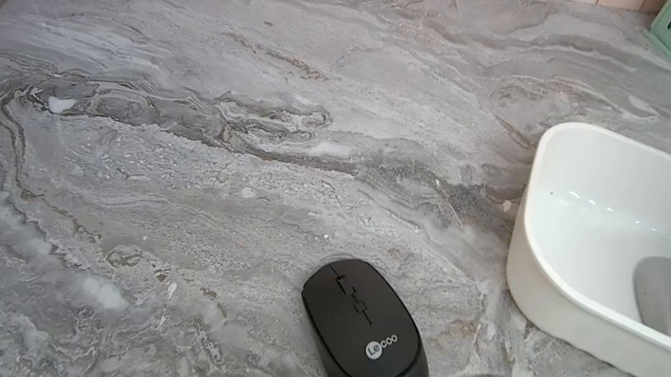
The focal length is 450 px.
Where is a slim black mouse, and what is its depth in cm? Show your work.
Pixel: (360, 318)
Edge pixels: (320, 354), (414, 322)
Size in the image = √((414 - 320)² + (354 - 322)²) = 99 px
Real size ≈ 5.7 cm
Distance = focal length · real size / size in the image = 450 · 5.7 / 99 = 25.9 cm
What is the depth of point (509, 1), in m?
0.597
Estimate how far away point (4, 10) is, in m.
0.425
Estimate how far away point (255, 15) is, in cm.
48.4
